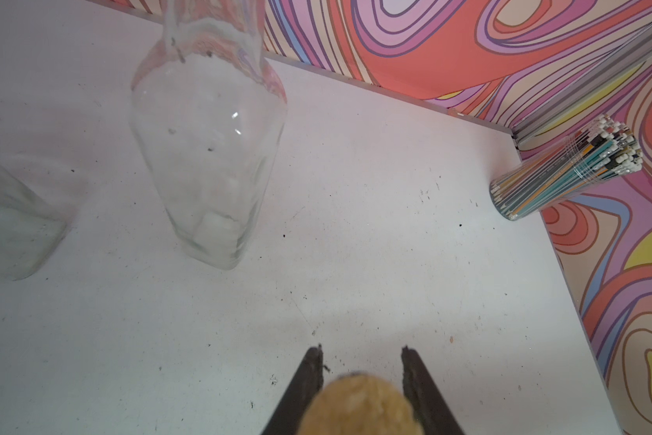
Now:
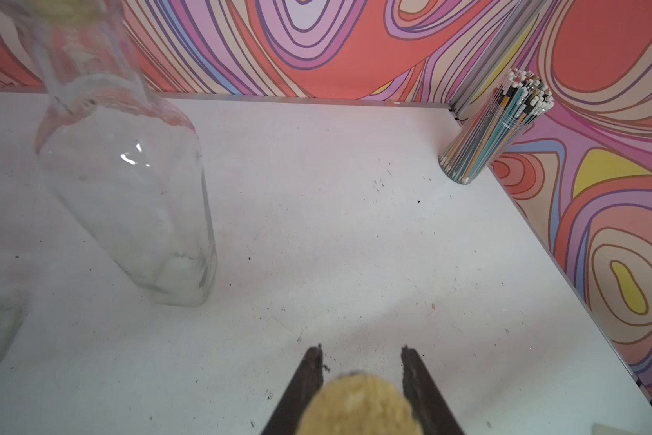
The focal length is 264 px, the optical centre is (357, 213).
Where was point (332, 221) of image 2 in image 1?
[370, 221]
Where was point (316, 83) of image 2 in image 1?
[386, 72]
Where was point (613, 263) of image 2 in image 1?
[649, 352]
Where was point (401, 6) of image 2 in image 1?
[498, 16]
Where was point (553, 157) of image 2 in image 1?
[613, 220]
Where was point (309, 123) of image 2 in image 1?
[370, 112]
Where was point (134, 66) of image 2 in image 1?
[259, 20]
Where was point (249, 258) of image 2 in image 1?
[283, 235]
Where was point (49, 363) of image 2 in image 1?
[79, 284]
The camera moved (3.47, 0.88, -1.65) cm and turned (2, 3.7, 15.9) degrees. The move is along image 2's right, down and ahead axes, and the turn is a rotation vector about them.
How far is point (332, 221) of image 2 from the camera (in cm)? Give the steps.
In image 1: (370, 221)
Lens distortion: small
With the camera's turn undone = (370, 221) rotated by (-2, -3.7, -15.9) degrees = (356, 229)
Shift in x = 356 - 332 = 24 px
Pixels from centre = 356 - 357 = -1 px
Depth = (focal length * move right - pixels from centre * move ahead) / shift = (264 * 3.47 - (-1) * (-1.65)) / 24 = (916.08 - 1.65) / 24 = 914.43 / 24 = 38.1 cm
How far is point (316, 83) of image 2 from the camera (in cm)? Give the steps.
In image 1: (386, 72)
Lens distortion: small, but non-square pixels can throw off triangulation
Estimated depth ≈ 50.4 cm
